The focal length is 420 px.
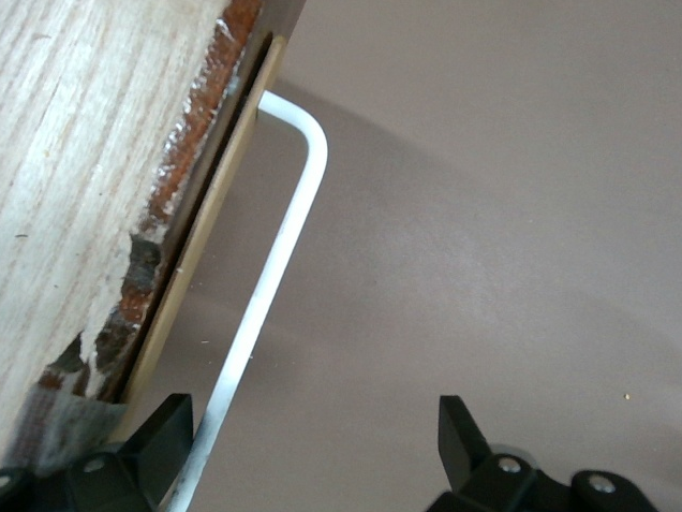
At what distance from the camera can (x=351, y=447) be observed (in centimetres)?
30.2

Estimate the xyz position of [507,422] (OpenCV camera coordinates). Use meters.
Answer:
(0.130, 0.130, 0.321)

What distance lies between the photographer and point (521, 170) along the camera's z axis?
0.32 meters

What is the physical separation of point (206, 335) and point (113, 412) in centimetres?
17.3

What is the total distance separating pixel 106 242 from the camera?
0.350 feet

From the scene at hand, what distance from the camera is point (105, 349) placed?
0.355 feet

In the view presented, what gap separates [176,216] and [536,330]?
0.983 ft

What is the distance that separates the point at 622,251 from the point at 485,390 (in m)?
0.16

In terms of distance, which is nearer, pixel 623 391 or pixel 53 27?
pixel 53 27

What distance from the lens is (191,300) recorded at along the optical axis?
28.6 centimetres

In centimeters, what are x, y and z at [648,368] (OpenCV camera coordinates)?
(25.6, 9.4, 34.1)

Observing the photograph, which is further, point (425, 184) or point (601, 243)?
point (601, 243)

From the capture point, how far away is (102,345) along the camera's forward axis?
108mm

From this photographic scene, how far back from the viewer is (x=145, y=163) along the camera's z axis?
4.25 inches

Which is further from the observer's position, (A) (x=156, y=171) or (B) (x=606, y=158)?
(B) (x=606, y=158)

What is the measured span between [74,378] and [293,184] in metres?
0.21

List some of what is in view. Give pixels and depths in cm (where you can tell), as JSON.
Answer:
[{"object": "white handle", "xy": [281, 233]}, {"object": "drawer", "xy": [94, 158], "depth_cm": 10.6}]

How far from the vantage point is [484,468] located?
104mm
